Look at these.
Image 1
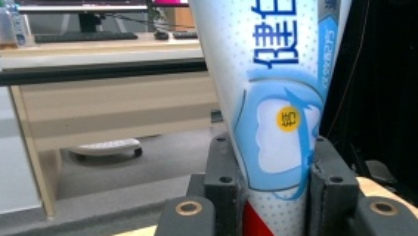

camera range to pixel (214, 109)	1.6 m
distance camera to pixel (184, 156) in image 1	2.0 m
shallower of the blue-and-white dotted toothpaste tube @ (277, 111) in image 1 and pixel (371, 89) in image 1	the blue-and-white dotted toothpaste tube @ (277, 111) in image 1
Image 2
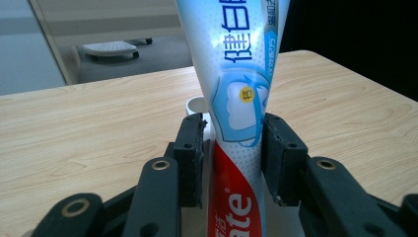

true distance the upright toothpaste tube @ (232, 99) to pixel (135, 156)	0.2 m
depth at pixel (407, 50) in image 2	0.9 m
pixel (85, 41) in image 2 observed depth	1.2 m
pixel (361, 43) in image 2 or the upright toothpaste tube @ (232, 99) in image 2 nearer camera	the upright toothpaste tube @ (232, 99) in image 2
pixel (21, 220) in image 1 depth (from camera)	1.5 m
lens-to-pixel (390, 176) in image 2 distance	0.2 m
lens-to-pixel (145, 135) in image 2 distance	0.3 m
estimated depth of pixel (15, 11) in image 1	1.4 m
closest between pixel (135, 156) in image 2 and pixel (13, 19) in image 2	pixel (135, 156) in image 2
